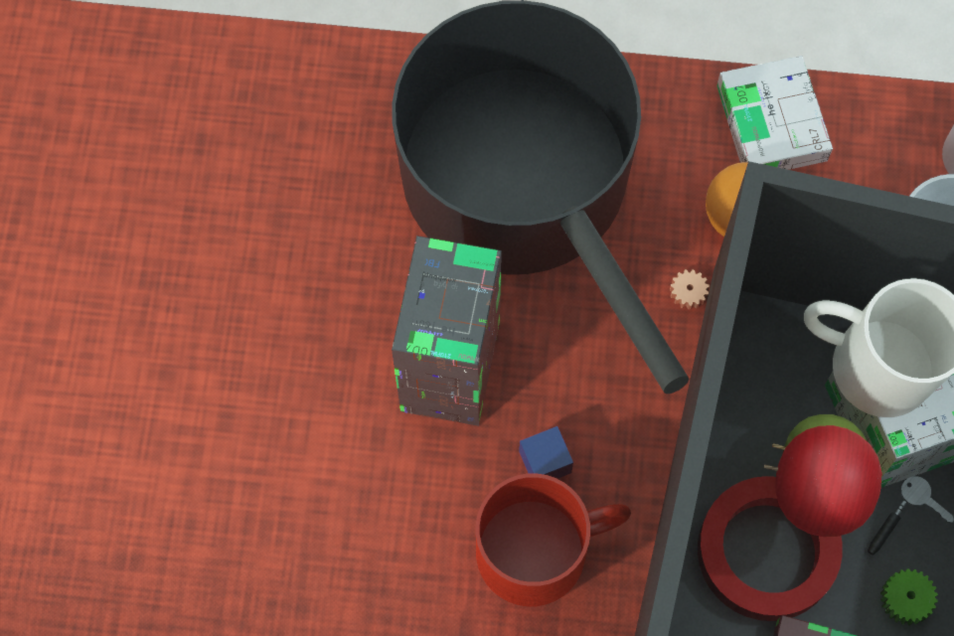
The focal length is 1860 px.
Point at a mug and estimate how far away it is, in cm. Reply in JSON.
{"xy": [898, 339], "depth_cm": 142.9}
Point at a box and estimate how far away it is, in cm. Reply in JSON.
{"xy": [774, 114], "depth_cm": 158.5}
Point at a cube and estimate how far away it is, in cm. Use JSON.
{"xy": [547, 454], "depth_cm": 147.8}
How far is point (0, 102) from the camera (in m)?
1.62
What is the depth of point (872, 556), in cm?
148.0
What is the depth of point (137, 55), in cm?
163.7
